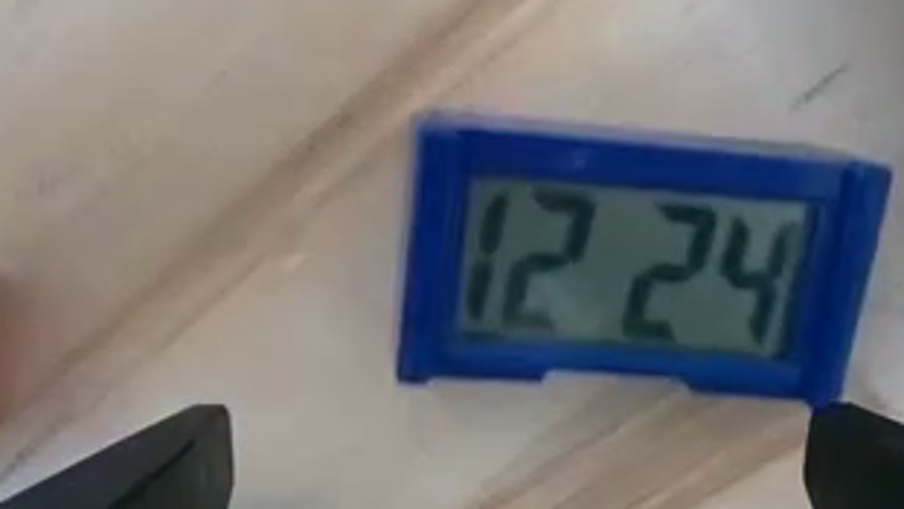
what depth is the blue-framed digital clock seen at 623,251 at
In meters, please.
0.125 m
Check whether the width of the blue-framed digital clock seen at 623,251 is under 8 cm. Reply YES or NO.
YES
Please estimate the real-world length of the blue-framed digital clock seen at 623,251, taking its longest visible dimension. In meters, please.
0.061 m
